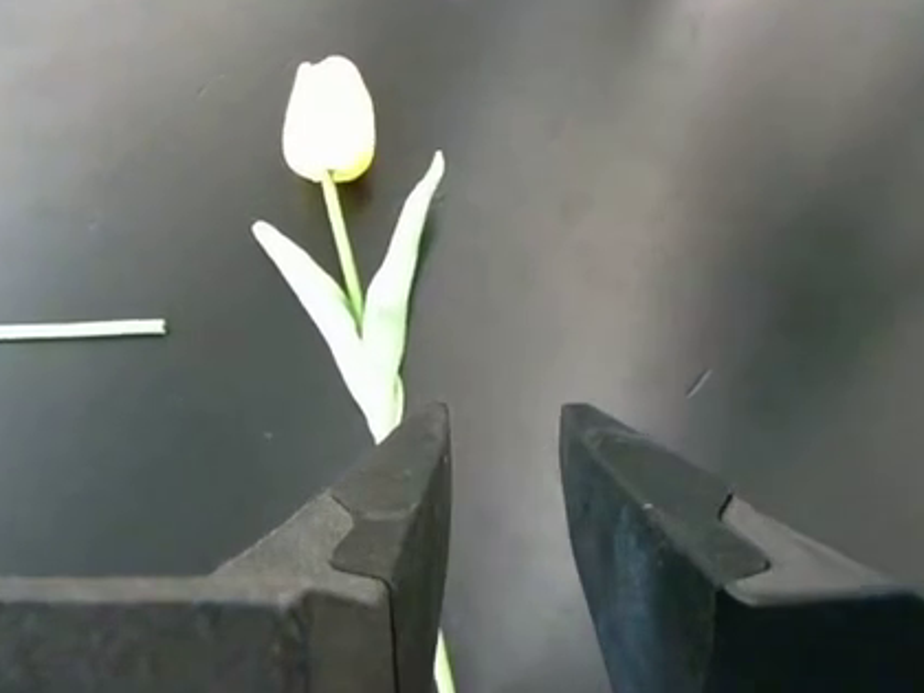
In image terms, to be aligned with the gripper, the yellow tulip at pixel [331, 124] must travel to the right.
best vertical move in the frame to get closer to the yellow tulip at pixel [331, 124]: up
